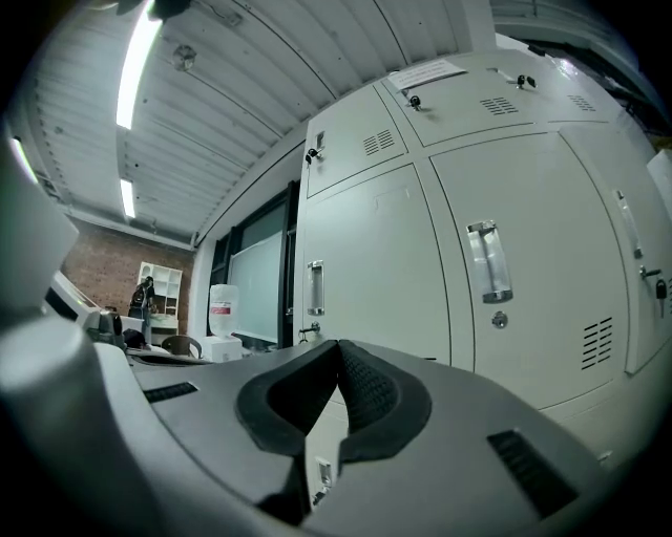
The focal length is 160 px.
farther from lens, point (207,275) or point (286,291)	point (207,275)
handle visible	YES
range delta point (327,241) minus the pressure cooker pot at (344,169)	no pressure cooker pot in view
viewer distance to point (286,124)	131.1 cm
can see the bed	NO
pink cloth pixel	no pink cloth visible
